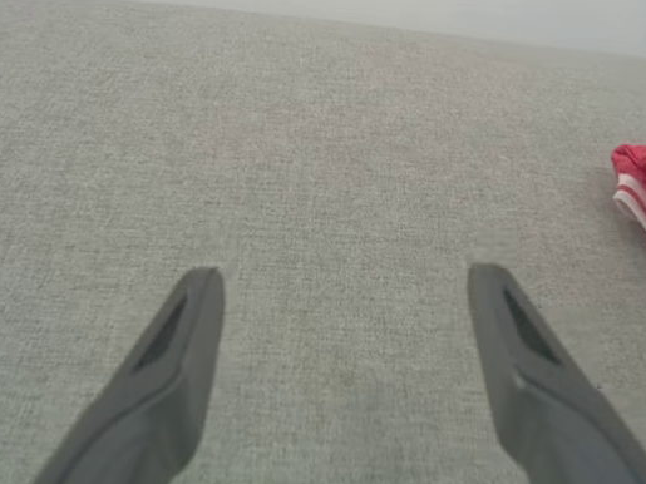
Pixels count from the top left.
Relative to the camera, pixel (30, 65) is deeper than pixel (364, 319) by 0.11 meters.
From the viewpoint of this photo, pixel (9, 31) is 0.34 meters away.
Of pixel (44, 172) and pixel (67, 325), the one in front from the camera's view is pixel (67, 325).
